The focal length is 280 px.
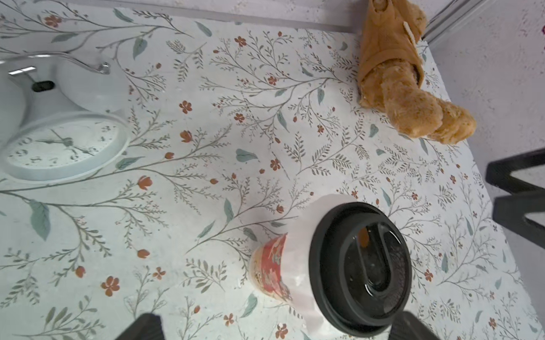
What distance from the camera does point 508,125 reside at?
59.9 centimetres

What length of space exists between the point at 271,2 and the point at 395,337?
501 millimetres

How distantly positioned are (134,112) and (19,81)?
0.15 meters

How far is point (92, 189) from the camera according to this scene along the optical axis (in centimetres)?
30.8

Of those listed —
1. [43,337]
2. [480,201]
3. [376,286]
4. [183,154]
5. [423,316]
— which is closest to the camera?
[376,286]

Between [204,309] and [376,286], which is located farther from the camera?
[204,309]

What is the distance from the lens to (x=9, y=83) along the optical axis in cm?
19.4

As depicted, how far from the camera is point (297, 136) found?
1.391 feet

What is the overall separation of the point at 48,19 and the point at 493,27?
0.79 meters

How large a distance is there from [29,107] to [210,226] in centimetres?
19.8

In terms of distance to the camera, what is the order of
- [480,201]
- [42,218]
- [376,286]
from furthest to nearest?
[480,201] → [42,218] → [376,286]

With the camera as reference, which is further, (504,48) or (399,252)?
(504,48)

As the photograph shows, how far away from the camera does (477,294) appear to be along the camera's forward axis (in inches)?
18.93

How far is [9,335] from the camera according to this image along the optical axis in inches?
10.02

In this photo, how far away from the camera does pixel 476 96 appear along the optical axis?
64.0 cm

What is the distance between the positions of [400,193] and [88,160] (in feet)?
1.46

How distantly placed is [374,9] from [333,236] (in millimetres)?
416

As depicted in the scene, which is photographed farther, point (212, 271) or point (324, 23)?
point (324, 23)

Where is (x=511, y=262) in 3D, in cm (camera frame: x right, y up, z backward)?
(47.3, -17.0, -53.9)

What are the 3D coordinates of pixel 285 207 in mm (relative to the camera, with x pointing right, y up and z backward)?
(18, -47, -385)

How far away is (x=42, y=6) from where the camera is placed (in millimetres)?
337

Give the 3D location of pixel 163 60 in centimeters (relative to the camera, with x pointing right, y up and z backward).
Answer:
(-14.3, 13.6, -37.7)

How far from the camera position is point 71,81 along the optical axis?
0.21m
